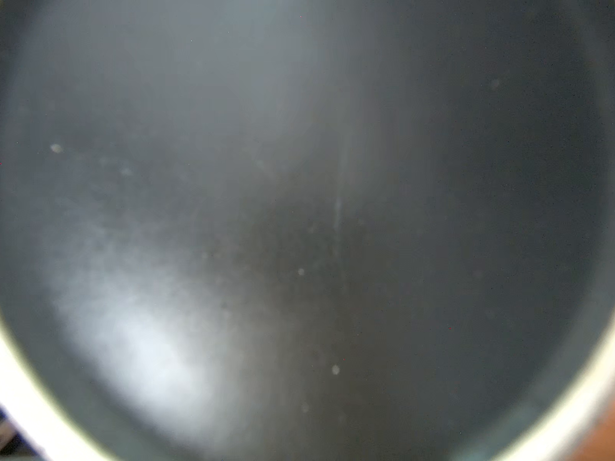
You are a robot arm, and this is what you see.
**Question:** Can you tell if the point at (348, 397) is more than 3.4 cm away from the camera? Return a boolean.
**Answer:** true

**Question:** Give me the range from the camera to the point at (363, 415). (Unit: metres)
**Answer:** approximately 0.054 m

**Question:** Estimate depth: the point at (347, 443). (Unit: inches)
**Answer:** approximately 2.1 in

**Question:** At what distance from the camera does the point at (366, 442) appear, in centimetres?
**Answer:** approximately 5.3 cm

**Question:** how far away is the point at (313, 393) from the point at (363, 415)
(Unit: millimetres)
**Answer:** approximately 11 mm

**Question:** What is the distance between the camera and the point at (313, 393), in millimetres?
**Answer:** approximately 54 mm

